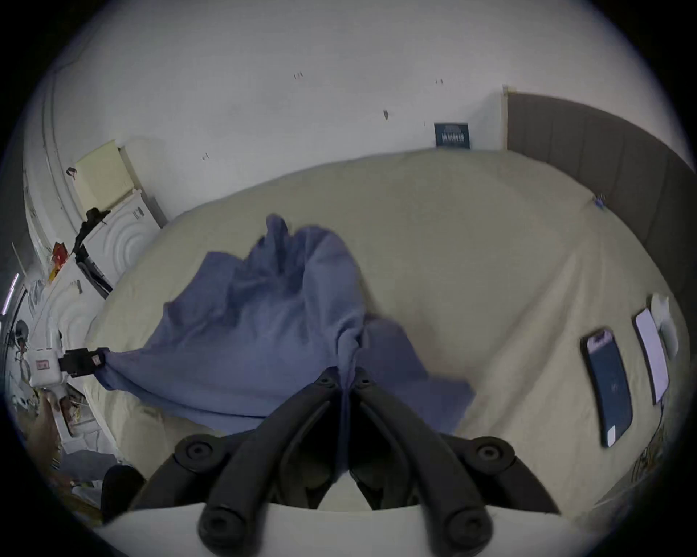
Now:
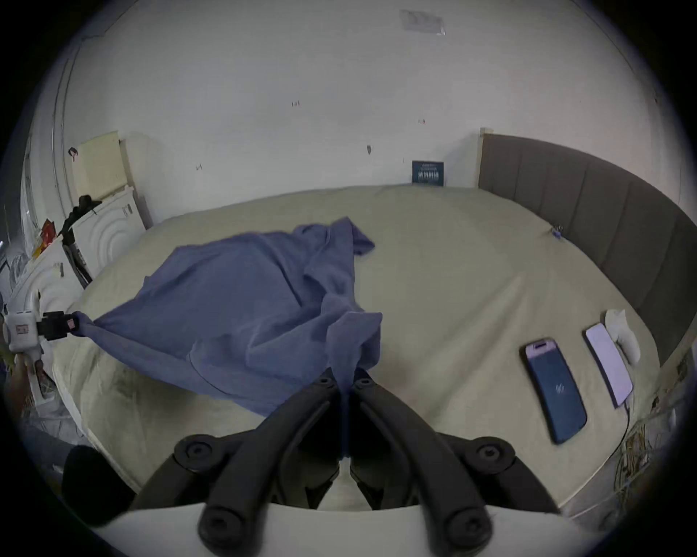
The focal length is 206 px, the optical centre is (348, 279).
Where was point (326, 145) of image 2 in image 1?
[338, 115]
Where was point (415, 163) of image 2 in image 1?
[437, 126]
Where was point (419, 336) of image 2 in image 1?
[480, 334]
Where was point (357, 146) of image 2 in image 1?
[373, 113]
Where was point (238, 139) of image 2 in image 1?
[242, 122]
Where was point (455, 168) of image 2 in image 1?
[481, 130]
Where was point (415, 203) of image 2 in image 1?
[447, 169]
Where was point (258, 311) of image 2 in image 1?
[285, 314]
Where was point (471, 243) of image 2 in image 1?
[518, 214]
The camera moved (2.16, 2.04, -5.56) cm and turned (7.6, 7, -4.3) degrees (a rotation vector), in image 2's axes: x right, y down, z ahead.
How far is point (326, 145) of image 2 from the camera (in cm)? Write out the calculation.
In image 1: (338, 115)
Lens distortion: too large to triangulate
Depth by eye: about 86.7 cm
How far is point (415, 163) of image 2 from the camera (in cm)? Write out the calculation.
In image 1: (437, 126)
Lens distortion: too large to triangulate
Depth by eye: about 91.4 cm
